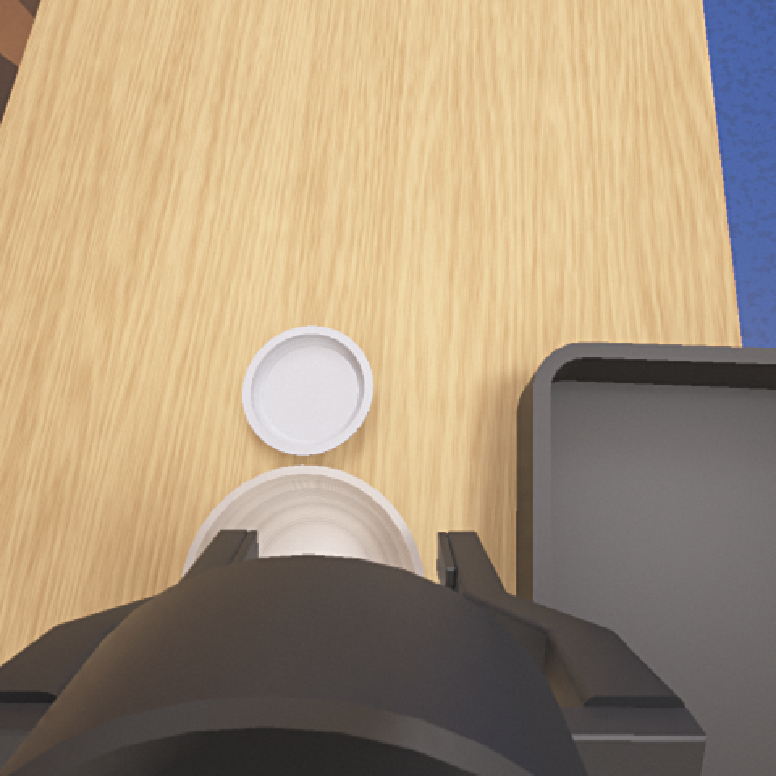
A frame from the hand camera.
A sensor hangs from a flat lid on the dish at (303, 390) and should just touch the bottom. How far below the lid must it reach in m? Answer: 0.006
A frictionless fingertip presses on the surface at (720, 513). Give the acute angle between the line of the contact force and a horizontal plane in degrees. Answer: 90
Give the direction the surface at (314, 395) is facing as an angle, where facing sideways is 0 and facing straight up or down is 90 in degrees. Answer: 90
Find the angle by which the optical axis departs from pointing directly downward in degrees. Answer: 16
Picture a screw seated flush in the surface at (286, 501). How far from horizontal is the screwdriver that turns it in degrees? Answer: 43
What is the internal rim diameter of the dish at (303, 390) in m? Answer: 0.047
